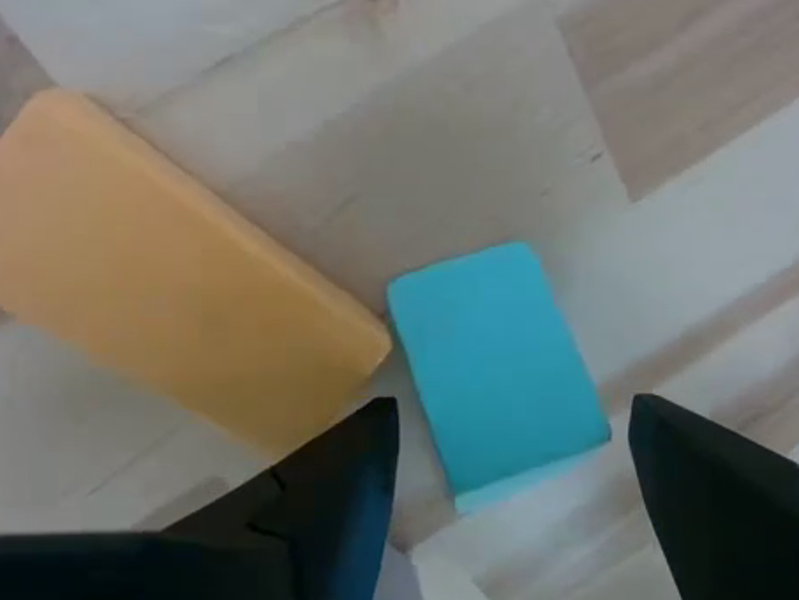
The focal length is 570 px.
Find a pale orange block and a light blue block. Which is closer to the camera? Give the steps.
Pale orange block: pixel (85, 235), depth ≈ 7.9 cm
Light blue block: pixel (503, 382), depth ≈ 9.9 cm
Depths: 7.9 < 9.9
Closer to the camera: pale orange block
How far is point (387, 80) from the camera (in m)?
0.095
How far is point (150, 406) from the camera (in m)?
0.105
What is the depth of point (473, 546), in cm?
13.6
